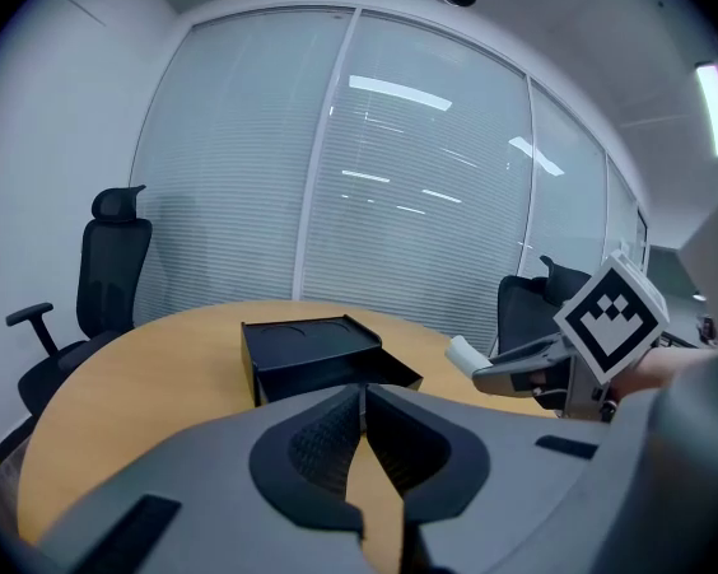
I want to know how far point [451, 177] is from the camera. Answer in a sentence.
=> Measured from the camera, point [451, 177] is 74.4 cm away.
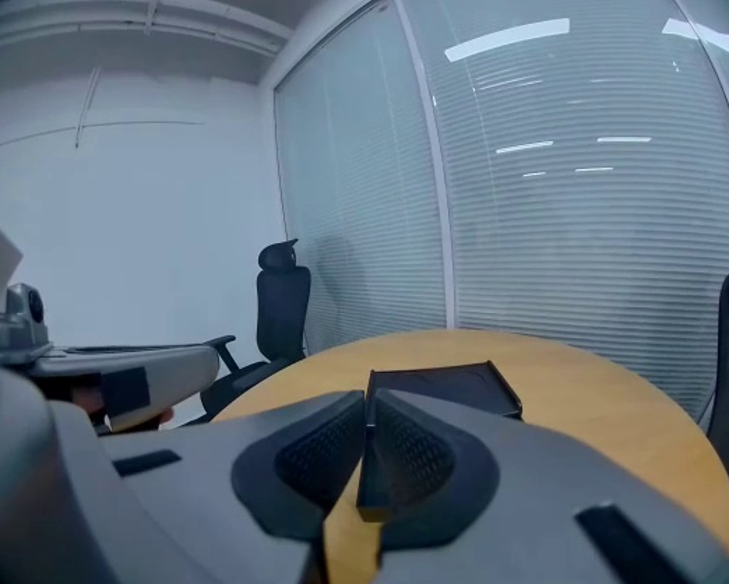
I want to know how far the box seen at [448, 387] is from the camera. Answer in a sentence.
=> Measured from the camera, the box seen at [448, 387] is 33.4 cm away.
